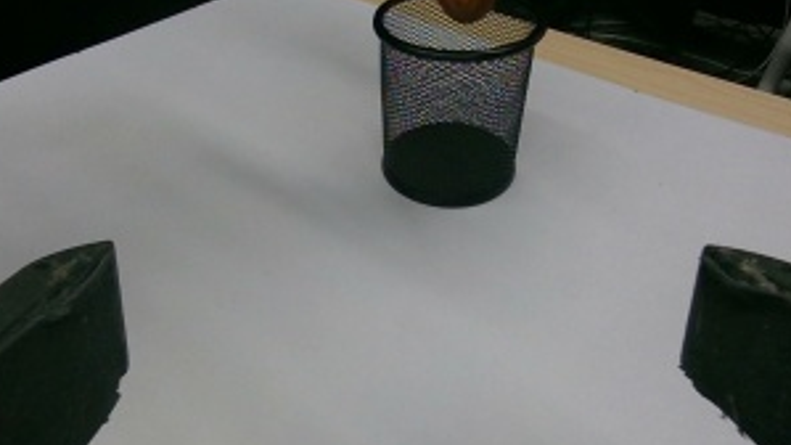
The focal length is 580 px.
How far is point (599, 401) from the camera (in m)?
0.243
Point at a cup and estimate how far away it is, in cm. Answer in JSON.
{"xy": [456, 64], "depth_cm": 27.8}
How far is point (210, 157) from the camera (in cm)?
38.7
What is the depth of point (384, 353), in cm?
26.7
